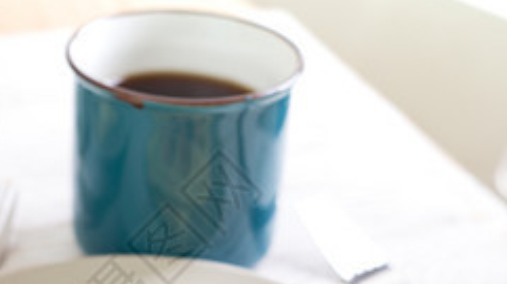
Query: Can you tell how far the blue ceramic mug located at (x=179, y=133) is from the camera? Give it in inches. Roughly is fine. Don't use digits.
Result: Twenty-three inches.
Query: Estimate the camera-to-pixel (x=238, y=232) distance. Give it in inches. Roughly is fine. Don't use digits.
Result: Twenty-four inches.
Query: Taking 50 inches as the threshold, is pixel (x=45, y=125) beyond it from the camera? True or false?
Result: False.
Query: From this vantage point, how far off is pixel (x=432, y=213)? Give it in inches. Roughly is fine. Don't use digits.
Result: Twenty-seven inches.
